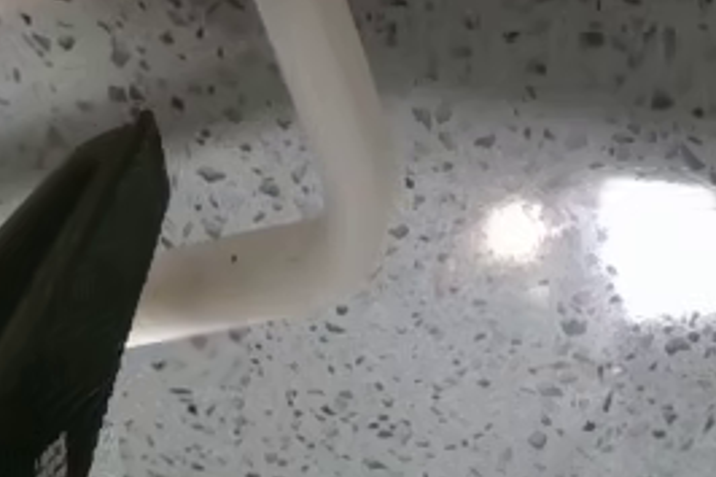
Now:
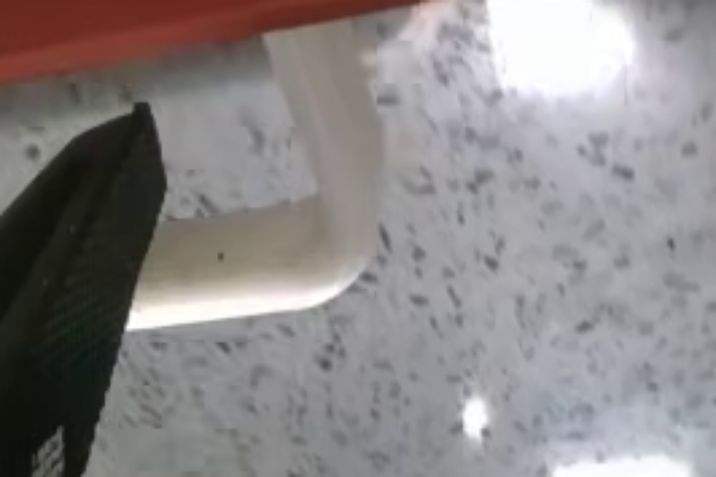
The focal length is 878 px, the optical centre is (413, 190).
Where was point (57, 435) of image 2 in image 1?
on the gripper
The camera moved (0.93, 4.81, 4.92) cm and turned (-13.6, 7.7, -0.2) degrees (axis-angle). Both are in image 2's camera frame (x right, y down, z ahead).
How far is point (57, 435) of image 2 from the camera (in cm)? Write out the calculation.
Same point in image 1: it moves with the camera, so can't triangulate
Depth by eye ~ 8.8 cm
